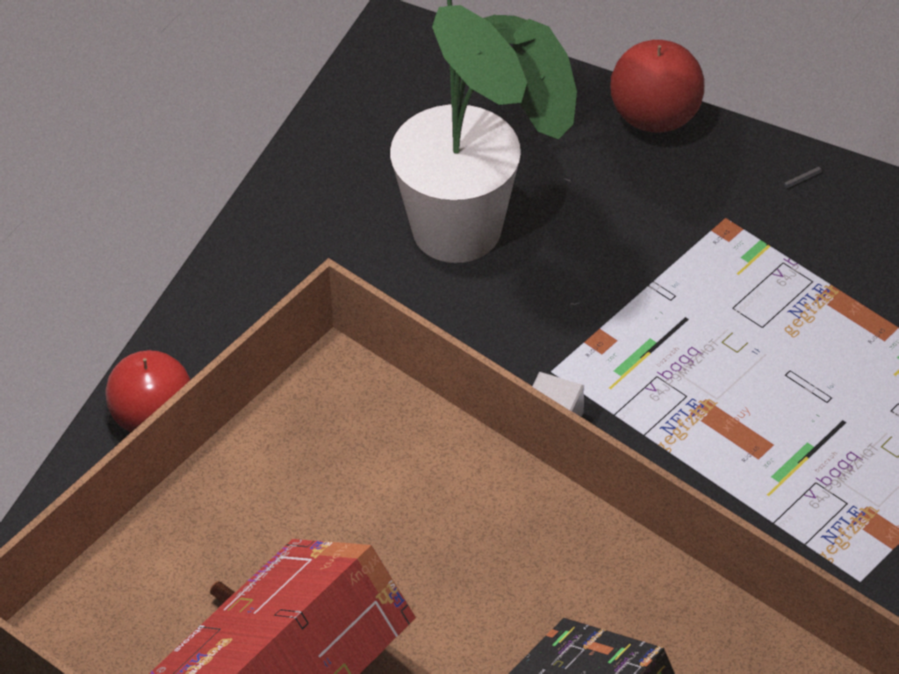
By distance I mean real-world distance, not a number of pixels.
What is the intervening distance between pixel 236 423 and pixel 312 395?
62mm

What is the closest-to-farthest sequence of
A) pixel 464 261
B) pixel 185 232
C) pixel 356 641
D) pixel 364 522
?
pixel 356 641, pixel 364 522, pixel 464 261, pixel 185 232

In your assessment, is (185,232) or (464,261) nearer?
(464,261)

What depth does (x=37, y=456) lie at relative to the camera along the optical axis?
138.00 inches

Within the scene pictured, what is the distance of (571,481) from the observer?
254.6cm

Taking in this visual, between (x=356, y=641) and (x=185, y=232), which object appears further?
(x=185, y=232)

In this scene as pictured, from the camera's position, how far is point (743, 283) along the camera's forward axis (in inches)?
105.21

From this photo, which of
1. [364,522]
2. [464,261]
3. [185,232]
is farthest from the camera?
[185,232]

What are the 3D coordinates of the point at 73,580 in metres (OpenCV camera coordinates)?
(-0.273, 0.177, 2.494)

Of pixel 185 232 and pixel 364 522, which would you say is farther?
pixel 185 232

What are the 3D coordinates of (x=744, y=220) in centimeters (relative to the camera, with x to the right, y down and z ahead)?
(23.4, -9.2, 271.4)

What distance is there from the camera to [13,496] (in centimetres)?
347.3

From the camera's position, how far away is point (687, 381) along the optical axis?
2.61m

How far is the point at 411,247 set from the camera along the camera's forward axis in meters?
2.70

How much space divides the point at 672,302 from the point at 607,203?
0.12 m

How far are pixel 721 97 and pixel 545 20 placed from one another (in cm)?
23.0

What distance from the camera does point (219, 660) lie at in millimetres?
2339

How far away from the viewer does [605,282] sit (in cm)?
267.5

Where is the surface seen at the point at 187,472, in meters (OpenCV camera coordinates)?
(-0.195, 0.101, 2.557)

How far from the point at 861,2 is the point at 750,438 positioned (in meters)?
1.44

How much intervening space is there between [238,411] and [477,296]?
0.21m

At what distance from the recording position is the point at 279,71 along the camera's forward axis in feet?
12.64

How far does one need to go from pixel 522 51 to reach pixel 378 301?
0.725 ft
